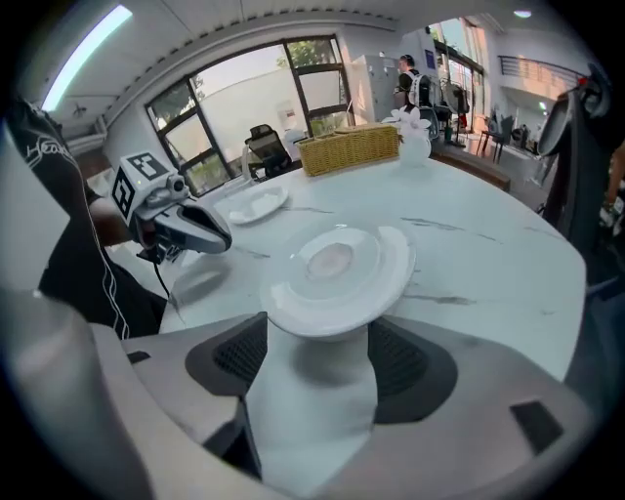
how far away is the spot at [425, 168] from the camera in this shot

The spot at [425, 168] has a depth from the camera of 30.5 cm.

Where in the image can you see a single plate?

[257, 204]

